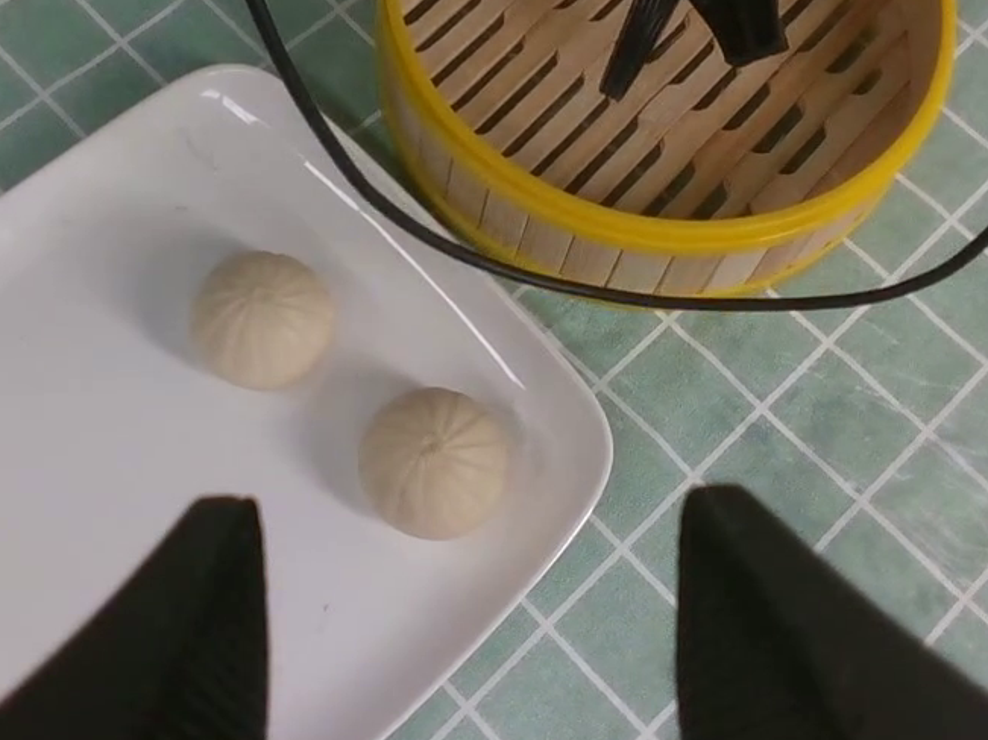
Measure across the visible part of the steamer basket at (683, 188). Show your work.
True size: about 21.6 cm
Opposite edges: (381, 78), (950, 59)
Apparent size = sqrt((950 - 381)^2 + (78 - 59)^2) = 569 px
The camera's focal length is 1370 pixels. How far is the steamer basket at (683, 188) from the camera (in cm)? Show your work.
Depth = focal length * true size / apparent size = 1370 * 21.6 / 569 = 52.0 cm
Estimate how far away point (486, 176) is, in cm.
50.0
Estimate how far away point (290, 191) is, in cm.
55.5
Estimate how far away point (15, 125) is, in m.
0.567
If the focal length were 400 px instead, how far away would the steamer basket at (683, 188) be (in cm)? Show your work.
Depth = focal length * true size / apparent size = 400 * 21.6 / 569 = 15.2 cm
